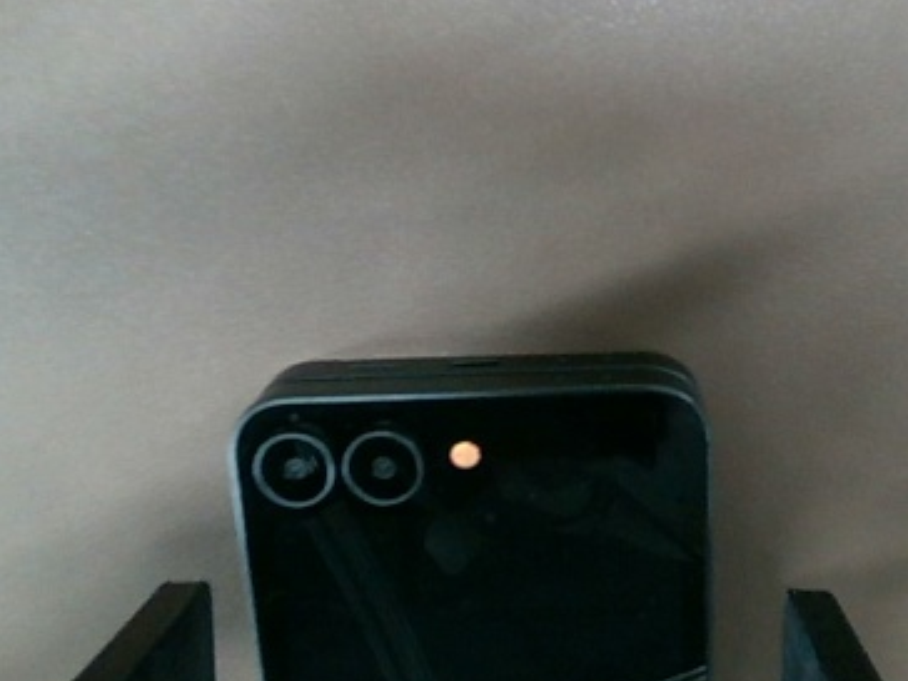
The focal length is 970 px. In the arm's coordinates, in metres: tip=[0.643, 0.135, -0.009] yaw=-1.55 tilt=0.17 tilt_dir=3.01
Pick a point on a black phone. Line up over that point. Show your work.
Black phone: at (480, 609)
Spot straight below the gripper: (500, 610)
Gap right in the image ≈ -0.002 m
Gap up in the image ≈ 0.011 m
Image right, in the arm's axes = (cos(yaw), sin(yaw)) = (cos(-1.55), sin(-1.55)) = (0.021, -1.000)
Image up, in the arm's axes = (-sin(yaw), cos(yaw)) = (1.000, 0.021)
Move = gap right · image right + gap up · image up = -0.002 · (0.021, -1.000) + 0.011 · (1.000, 0.021) = (0.011, 0.002) m
Goal = tip + move = (0.643, 0.135) + (0.011, 0.002) = (0.654, 0.137) m
Distance to move = √(0.011² + 0.002²) = 0.011 m
Lined up to begin with (within 0.02 m)? 0.011 < 0.02, so yes
